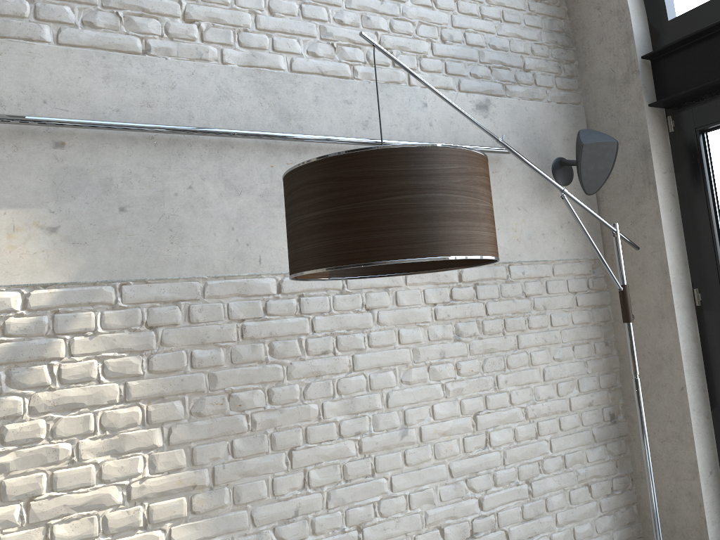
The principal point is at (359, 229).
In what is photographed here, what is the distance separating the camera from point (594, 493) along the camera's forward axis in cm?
282

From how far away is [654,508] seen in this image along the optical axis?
246 centimetres

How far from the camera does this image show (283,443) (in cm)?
218

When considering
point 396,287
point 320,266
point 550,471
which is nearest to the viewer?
point 320,266

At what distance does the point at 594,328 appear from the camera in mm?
2982

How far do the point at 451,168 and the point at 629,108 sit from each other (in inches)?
74.3

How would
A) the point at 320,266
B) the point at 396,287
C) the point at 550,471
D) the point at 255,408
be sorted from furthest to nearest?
the point at 550,471 → the point at 396,287 → the point at 255,408 → the point at 320,266

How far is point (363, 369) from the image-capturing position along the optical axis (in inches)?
93.4

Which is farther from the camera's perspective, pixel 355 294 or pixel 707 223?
pixel 707 223

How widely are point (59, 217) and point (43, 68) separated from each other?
489 mm

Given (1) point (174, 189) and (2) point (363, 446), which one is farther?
(2) point (363, 446)

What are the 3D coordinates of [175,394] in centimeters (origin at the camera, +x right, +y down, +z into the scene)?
(-61, 54, 204)

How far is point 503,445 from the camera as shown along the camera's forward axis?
2.63m

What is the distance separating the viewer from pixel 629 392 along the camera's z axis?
117 inches

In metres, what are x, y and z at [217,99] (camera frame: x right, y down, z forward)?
(-0.52, -0.47, 2.27)

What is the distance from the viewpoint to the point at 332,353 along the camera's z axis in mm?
2333

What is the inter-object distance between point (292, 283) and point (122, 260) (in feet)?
1.96

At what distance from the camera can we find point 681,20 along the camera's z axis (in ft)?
9.32

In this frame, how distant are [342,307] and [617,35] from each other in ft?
6.27

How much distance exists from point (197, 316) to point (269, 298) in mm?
266

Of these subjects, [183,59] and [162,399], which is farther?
[183,59]

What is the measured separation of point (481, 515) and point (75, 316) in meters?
1.74

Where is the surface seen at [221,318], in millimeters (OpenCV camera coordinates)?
(-477, 306, 2149)
